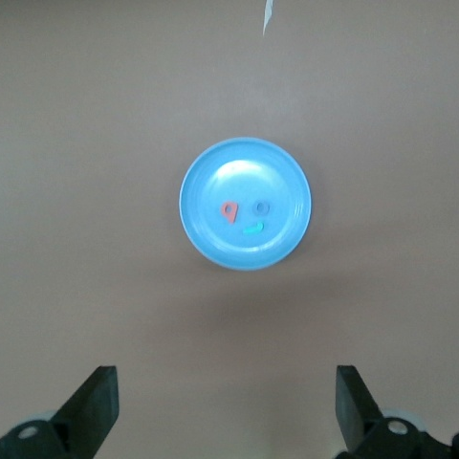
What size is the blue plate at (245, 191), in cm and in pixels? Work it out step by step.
True size ~ 19.7 cm
Edges: (245, 138), (245, 269)
Apparent size = 269 - 138 = 131 px
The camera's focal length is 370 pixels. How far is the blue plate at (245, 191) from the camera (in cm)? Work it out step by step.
Distance = focal length * true size / apparent size = 370 * 19.7 / 131 = 55.6 cm
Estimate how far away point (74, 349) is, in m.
0.63
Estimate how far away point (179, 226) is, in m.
0.59
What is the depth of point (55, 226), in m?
0.59
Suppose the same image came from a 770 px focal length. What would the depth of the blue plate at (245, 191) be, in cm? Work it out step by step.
Distance = focal length * true size / apparent size = 770 * 19.7 / 131 = 115.8 cm
